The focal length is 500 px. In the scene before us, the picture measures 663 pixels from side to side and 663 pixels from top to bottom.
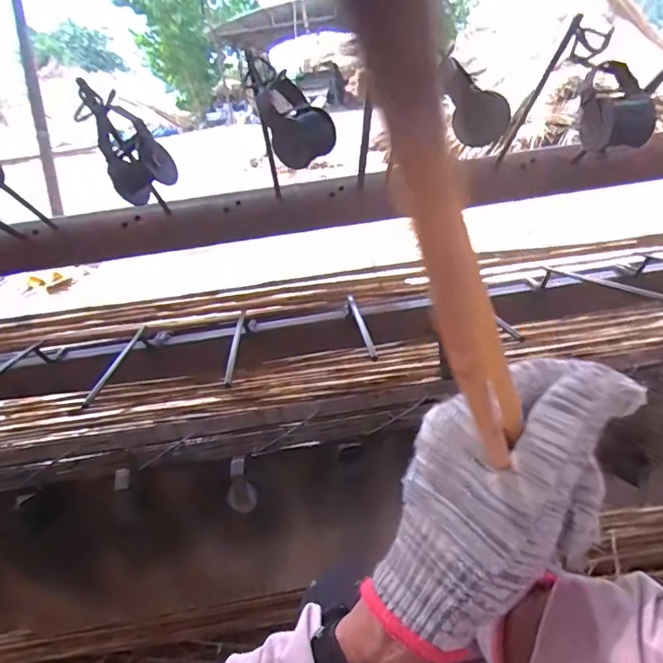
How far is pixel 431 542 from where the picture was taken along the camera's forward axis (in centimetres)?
20.6

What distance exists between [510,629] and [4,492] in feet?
2.552

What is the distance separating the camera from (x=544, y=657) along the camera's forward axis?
0.229 meters

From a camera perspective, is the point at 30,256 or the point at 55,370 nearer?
the point at 30,256

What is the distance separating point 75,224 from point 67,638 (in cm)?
109.1

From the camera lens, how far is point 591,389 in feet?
0.635

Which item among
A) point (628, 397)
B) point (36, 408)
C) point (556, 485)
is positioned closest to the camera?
point (556, 485)

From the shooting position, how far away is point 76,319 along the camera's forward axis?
830 millimetres

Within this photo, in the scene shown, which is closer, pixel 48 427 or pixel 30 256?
pixel 30 256

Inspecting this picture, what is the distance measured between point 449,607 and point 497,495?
0.049 meters

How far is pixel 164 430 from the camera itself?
77.4 cm

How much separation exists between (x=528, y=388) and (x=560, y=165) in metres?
0.628

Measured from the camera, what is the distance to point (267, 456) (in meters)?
0.750

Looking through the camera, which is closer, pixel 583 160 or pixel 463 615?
pixel 463 615

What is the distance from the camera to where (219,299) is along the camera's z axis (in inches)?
32.98

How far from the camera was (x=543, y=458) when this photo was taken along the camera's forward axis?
19.5cm

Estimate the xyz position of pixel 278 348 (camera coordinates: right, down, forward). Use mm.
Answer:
(-101, 33, 955)

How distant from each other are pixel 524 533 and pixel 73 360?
85.2 cm

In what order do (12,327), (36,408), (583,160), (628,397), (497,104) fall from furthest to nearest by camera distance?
(36,408) → (12,327) → (583,160) → (497,104) → (628,397)

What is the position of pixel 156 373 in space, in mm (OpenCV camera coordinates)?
(-336, 82, 971)

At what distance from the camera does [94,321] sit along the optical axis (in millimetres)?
849

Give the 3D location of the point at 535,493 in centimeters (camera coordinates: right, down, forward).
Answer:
(7.8, 6.2, 19.2)

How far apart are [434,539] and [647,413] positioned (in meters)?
0.770
